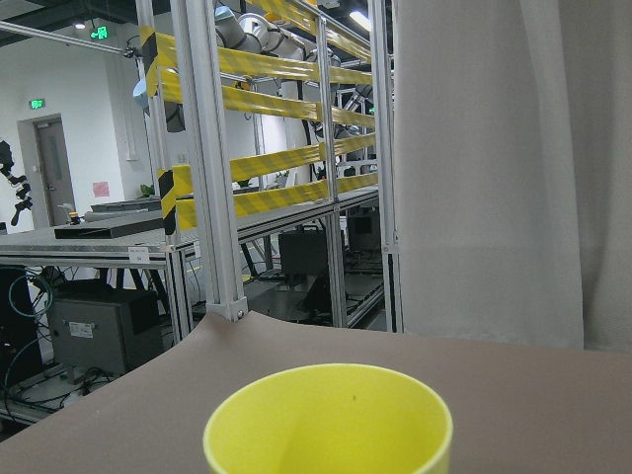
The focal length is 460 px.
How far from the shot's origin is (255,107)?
178.9 cm

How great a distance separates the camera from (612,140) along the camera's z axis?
81.9 cm

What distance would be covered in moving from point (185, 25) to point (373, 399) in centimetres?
42.5

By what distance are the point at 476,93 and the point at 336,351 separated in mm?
725

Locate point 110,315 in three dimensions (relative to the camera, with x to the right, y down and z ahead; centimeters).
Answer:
(-83.7, 31.2, 186.2)

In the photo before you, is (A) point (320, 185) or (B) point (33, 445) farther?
(A) point (320, 185)

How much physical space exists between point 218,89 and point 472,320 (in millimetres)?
762

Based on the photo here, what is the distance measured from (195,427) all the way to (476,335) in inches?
31.86

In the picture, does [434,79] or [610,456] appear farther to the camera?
[434,79]

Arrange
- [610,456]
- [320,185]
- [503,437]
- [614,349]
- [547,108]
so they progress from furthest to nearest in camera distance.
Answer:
[320,185], [614,349], [547,108], [503,437], [610,456]

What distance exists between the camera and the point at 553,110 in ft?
2.65

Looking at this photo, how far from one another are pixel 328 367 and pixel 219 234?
32.6 centimetres

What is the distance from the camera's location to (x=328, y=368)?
0.17 m

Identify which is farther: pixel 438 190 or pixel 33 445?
pixel 438 190

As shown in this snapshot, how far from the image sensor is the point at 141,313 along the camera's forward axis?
1.95 metres

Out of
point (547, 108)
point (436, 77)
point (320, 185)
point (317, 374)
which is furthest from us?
point (320, 185)

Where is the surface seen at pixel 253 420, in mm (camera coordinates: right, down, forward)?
(-22, 64, 161)

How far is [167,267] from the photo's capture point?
132.9cm

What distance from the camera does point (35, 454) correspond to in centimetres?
30.0

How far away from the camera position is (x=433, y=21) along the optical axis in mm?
948

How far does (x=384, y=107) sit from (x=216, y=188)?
62.9 cm

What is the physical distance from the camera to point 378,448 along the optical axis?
0.547 feet

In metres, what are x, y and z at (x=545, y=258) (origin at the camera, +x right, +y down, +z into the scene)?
(0.443, 0.037, 0.884)
